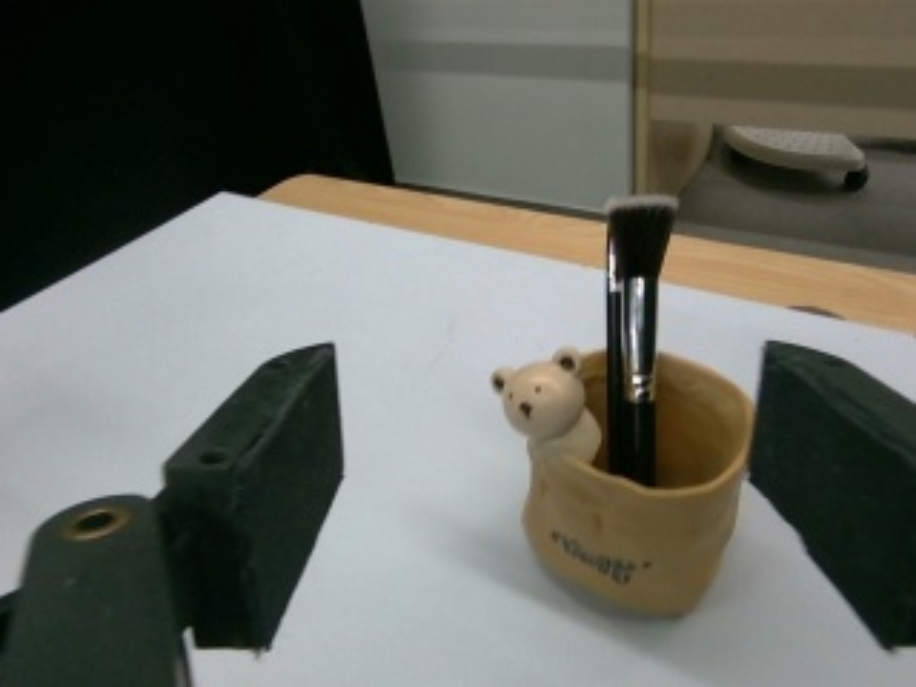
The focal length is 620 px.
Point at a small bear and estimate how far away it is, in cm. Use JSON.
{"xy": [539, 390], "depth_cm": 19.8}
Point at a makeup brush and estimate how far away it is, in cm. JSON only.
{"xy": [639, 216], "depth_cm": 22.2}
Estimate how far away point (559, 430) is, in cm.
20.2
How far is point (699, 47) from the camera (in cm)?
129.5
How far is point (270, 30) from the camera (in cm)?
143.5
